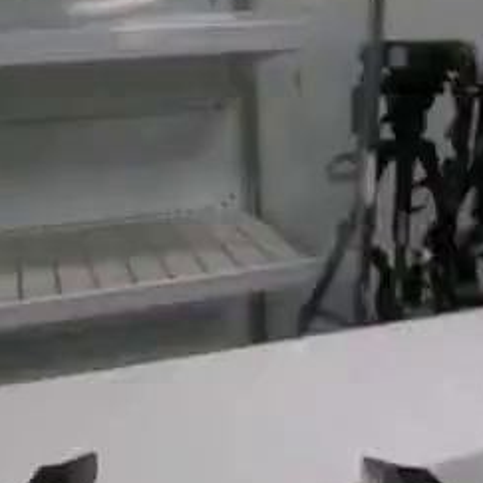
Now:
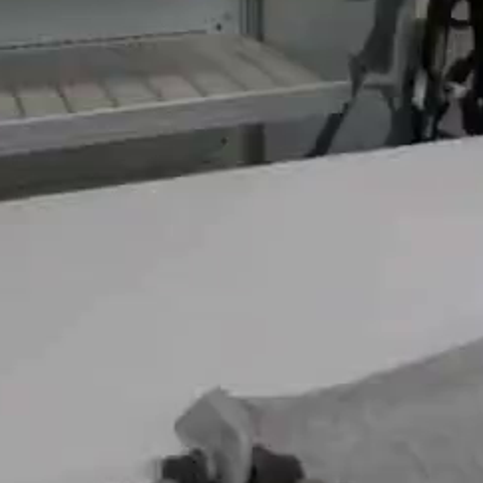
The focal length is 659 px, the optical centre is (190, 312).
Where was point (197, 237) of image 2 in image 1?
[172, 413]
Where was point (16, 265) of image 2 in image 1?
[48, 433]
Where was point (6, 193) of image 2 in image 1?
[45, 342]
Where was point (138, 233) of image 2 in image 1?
[132, 409]
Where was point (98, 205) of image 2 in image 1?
[107, 386]
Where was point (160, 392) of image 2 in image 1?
out of view
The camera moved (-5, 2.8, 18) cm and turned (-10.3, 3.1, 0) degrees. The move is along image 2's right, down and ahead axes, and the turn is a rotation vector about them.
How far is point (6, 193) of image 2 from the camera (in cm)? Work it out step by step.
In image 1: (45, 342)
Lens distortion: small
Without the rotation = (45, 342) rotated by (10.3, -3.1, 0) degrees = (6, 223)
Disparity in y = 223 − 193 = 30 px
Pixels from centre = 223 − 312 = -89 px
Depth = (focal length × move down − pixels from centre × move ahead) / disparity = (659 × 2.8 − (-89) × 18) / 30 = (1845.2 − (-1602)) / 30 = 3447.2 / 30 = 114.9 cm
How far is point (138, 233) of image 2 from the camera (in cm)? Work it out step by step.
In image 1: (132, 409)
Lens distortion: small
Without the rotation = (132, 409) rotated by (10.3, -3.1, 0) degrees = (97, 290)
Disparity in y = 290 − 233 = 57 px
Pixels from centre = 290 − 312 = -22 px
Depth = (focal length × move down − pixels from centre × move ahead) / disparity = (659 × 2.8 − (-22) × 18) / 57 = (1845.2 − (-396)) / 57 = 2241.2 / 57 = 39.3 cm
